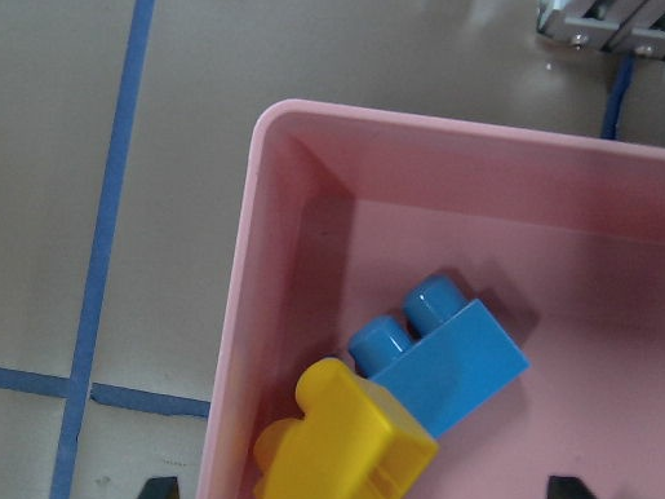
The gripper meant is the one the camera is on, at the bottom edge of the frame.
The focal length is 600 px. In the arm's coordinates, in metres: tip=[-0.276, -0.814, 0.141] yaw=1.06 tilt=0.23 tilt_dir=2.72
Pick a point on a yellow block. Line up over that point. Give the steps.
Yellow block: pixel (338, 467)
Spot straight below the gripper: (360, 449)
Error right in the image ≈ -0.007 m
Error up in the image ≈ -0.008 m
Image right, in the arm's axes = (cos(yaw), sin(yaw)) = (cos(1.06), sin(1.06)) = (0.489, 0.872)
Image up, in the arm's axes = (-sin(yaw), cos(yaw)) = (-0.872, 0.489)
Move = error right · image right + error up · image up = -0.007 · (0.489, 0.872) + (-0.008) · (-0.872, 0.489) = (0.004, -0.010) m
Target = tip + move = (-0.276, -0.814) + (0.004, -0.010) = (-0.272, -0.824) m
Distance to move = √(0.004² + (-0.010)²) = 0.011 m
Lined up already (within 0.02 m)? 0.011 < 0.02, so yes
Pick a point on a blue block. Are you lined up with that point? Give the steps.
Blue block: pixel (442, 374)
Spot straight below the gripper: (360, 449)
Error right in the image ≈ 0.039 m
Error up in the image ≈ 0.023 m
Image right, in the arm's axes = (cos(yaw), sin(yaw)) = (cos(1.06), sin(1.06)) = (0.489, 0.872)
Image up, in the arm's axes = (-sin(yaw), cos(yaw)) = (-0.872, 0.489)
Move = error right · image right + error up · image up = 0.039 · (0.489, 0.872) + 0.023 · (-0.872, 0.489) = (-0.001, 0.045) m
Target = tip + move = (-0.276, -0.814) + (-0.001, 0.045) = (-0.277, -0.769) m
Distance to move = √((-0.001)² + 0.045²) = 0.045 m
Lined up (within 0.02 m)? 0.045 ≥ 0.02, so no
